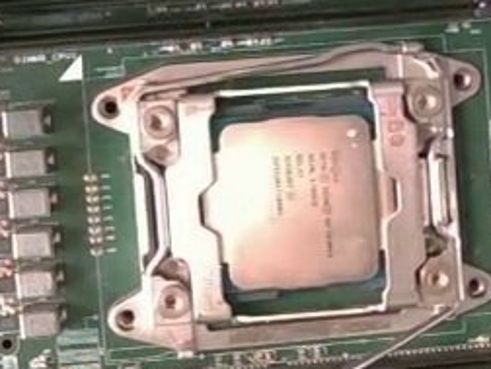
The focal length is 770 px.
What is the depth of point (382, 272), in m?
0.200
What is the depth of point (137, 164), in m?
0.198
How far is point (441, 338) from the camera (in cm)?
20.7
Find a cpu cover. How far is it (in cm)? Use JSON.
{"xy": [174, 219], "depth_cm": 19.7}
